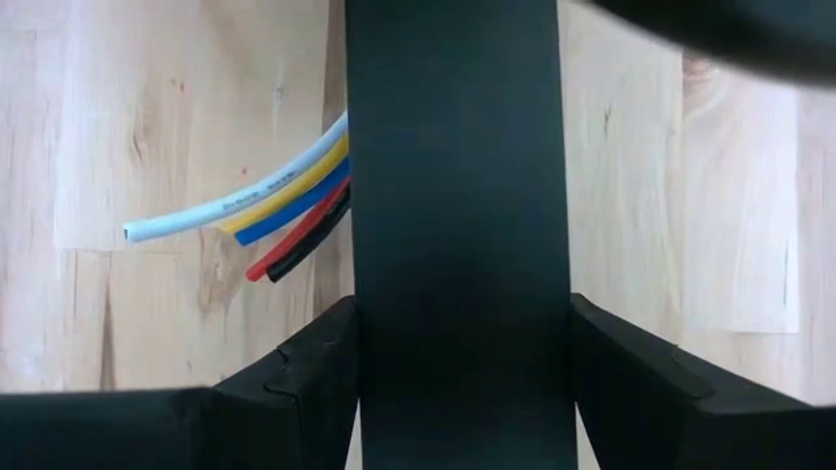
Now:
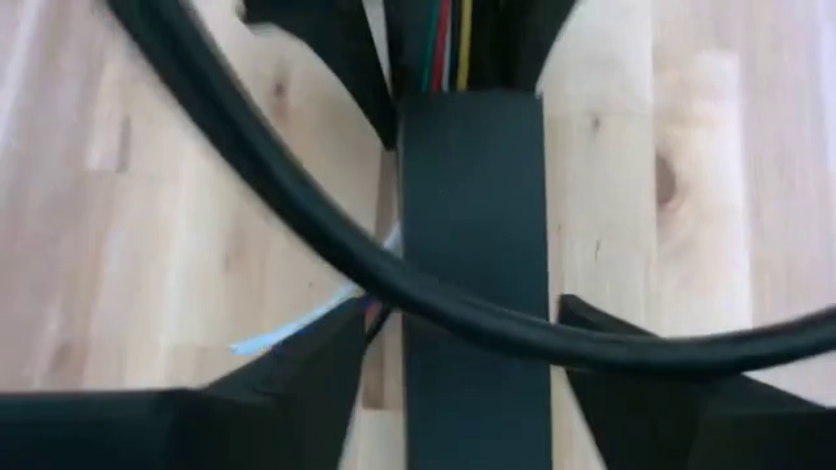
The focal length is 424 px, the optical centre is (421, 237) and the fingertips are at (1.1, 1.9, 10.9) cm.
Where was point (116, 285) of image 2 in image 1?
out of view
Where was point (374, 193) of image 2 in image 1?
[320, 55]
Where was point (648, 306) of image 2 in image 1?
[668, 189]
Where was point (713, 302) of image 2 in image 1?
[749, 185]
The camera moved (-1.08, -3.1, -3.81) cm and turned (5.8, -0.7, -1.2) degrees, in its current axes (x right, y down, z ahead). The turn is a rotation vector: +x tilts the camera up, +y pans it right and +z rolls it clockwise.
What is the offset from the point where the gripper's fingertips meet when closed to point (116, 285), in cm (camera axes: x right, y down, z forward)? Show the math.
In image 1: out of view, so can't triangulate
Depth by eye: about 18.5 cm
Right of the camera: about -13.5 cm
Down from the camera: about 2.1 cm
Offset = (right, down, depth) - fingertips = (-13.5, 2.1, 18.5) - (1.1, 1.9, 10.9) = (-14.6, 0.2, 7.6) cm
Between the fingers? no
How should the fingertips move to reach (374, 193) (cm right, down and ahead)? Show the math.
In image 1: (320, 55)
Lens distortion: small
With the camera's turn undone = (320, 55) rotated by (-5.8, 0.7, 1.2) degrees = (332, 102)
Parallax in y = 102 - 193 = -91 px
Pixels from centre = 102 - 237 = -135 px
Depth = (focal length * move down - pixels from centre * move ahead) / parallax = (424 * (-3.1) - (-135) * (-3.81)) / (-91) = (-1314.4 - 514.35) / (-91) = -1828.75 / (-91) = 20.1 cm
Right of the camera = (x - centre x) * depth / focal length = (374 - 421) * 20.1 / 424 = -2.2 cm
Down from the camera = (y - centre y) * depth / focal length = (193 - 237) * 20.1 / 424 = -2.1 cm
Offset = (right, down, depth) - fingertips = (-2.2, -2.1, 20.1) - (1.1, 1.9, 10.9) = (-3.3, -4.0, 9.2) cm
Between the fingers? no
